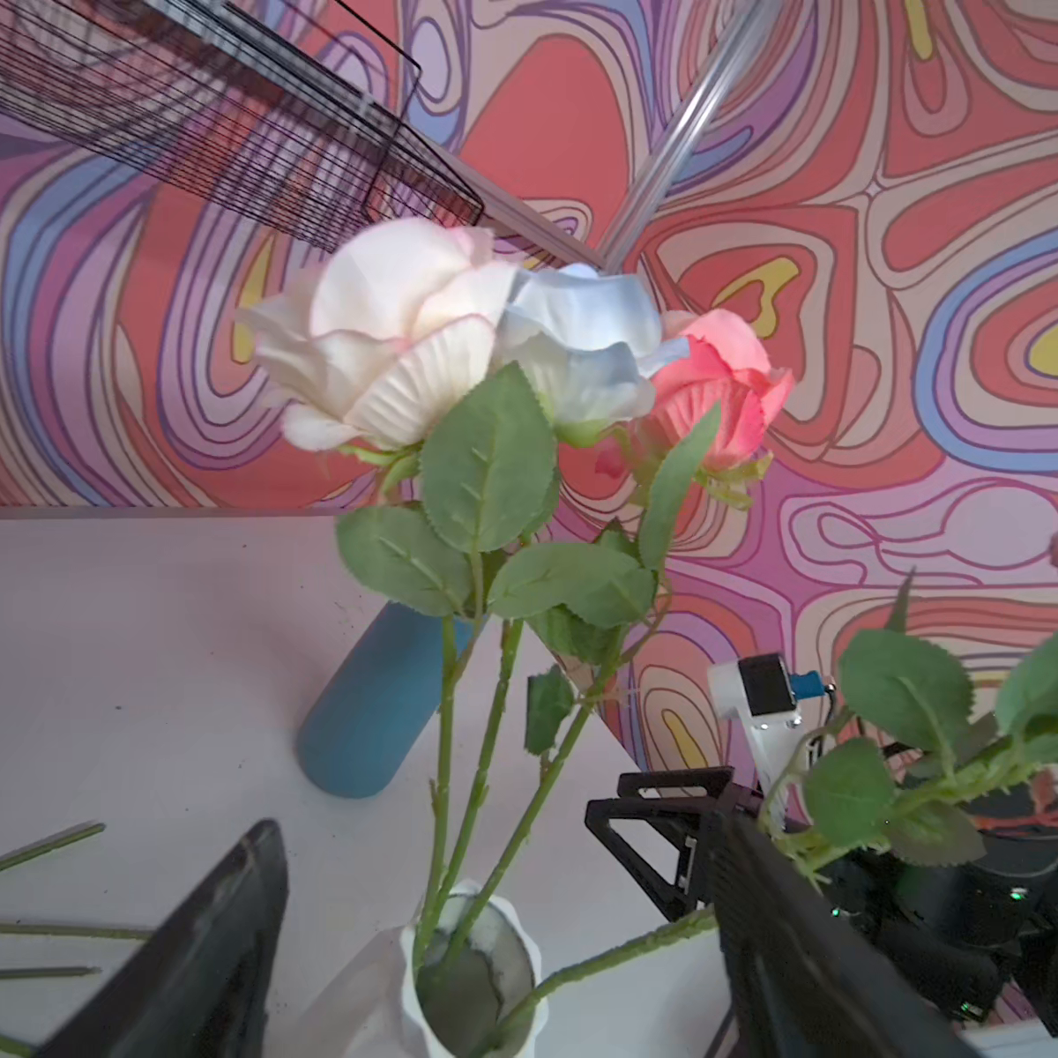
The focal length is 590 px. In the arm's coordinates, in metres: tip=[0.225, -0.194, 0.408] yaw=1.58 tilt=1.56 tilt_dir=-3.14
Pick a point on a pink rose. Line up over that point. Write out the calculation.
Pink rose: at (721, 376)
Spot straight below the gripper: below the image
Offset right in the image ≈ 0.054 m
Offset up in the image ≈ 0.159 m
Image right, in the arm's axes = (cos(yaw), sin(yaw)) = (cos(1.58), sin(1.58)) = (-0.009, 1.000)
Image up, in the arm's axes = (-sin(yaw), cos(yaw)) = (-1.000, -0.009)
Move = offset right × image right + offset up × image up = 0.054 × (-0.009, 1.000) + 0.159 × (-1.000, -0.009) = (-0.159, 0.053) m
New position = tip + move = (0.225, -0.194) + (-0.159, 0.053) = (0.066, -0.141) m
Distance to move = √((-0.159)² + 0.053²) = 0.168 m
Already lined up (within 0.02 m)? 0.168 ≥ 0.02, so no
